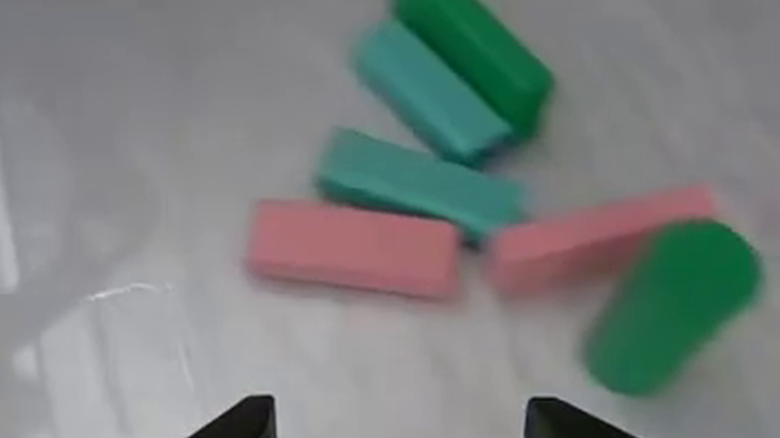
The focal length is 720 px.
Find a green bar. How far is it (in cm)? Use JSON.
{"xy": [476, 38], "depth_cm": 27.1}
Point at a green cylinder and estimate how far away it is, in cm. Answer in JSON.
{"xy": [666, 304], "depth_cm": 19.2}
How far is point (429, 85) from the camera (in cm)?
27.7
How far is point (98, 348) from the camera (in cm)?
25.0
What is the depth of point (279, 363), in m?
0.245
